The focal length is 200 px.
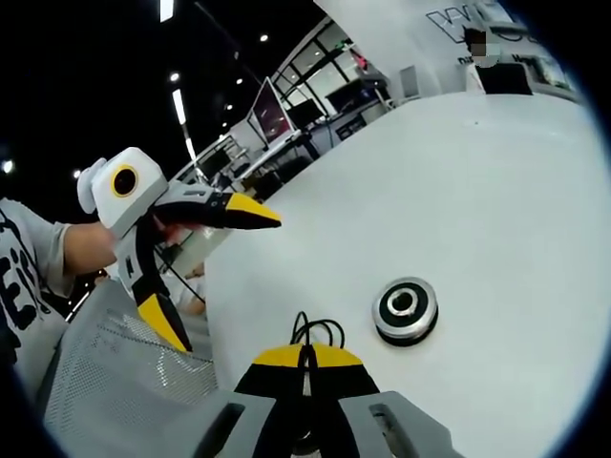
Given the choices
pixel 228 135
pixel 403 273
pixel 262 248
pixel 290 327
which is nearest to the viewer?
pixel 403 273

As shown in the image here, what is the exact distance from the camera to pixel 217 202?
160 millimetres

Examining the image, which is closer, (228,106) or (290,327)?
(290,327)

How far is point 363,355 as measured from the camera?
0.382ft

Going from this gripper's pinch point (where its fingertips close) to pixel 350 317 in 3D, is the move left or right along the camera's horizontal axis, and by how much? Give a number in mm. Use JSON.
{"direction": "right", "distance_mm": 30}

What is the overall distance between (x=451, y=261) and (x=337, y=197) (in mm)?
223

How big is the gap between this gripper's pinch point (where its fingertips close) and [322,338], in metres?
0.024

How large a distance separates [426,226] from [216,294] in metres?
0.321

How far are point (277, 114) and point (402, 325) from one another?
0.728 metres

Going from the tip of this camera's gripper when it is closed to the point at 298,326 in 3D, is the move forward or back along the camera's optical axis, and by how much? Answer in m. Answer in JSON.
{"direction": "forward", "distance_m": 0.042}

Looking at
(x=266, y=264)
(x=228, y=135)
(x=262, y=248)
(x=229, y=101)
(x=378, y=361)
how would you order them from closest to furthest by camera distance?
(x=378, y=361) → (x=266, y=264) → (x=262, y=248) → (x=229, y=101) → (x=228, y=135)

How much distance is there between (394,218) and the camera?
203mm

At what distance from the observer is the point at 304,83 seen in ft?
9.810

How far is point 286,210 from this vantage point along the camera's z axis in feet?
1.348

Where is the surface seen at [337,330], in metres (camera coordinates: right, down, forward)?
(0.023, 0.067, 0.144)

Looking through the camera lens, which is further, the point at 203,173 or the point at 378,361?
the point at 203,173

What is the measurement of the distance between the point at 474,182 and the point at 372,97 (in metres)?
2.322

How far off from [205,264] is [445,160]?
55.8cm

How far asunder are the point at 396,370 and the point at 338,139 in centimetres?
201.7

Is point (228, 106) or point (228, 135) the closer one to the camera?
point (228, 106)

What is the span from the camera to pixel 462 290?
0.344ft

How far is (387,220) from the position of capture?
8.15 inches

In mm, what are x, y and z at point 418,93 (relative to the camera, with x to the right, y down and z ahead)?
(1096, -1473, 1347)

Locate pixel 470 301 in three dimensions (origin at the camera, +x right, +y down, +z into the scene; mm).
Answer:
(106, 37, 96)

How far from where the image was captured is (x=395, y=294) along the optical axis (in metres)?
0.116

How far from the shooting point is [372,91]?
170.4 centimetres

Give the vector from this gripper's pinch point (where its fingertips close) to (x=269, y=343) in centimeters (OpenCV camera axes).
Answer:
(-3.9, 3.0, 4.4)
